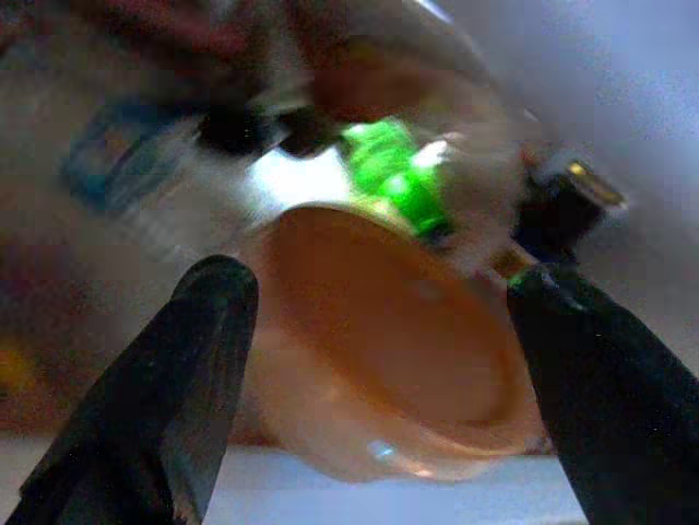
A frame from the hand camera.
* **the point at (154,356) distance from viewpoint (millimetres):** 63
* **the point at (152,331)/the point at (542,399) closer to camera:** point at (152,331)
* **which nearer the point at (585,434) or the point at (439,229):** point at (585,434)
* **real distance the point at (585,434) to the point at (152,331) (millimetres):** 72
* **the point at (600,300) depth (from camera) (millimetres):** 79
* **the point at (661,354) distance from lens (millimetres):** 66
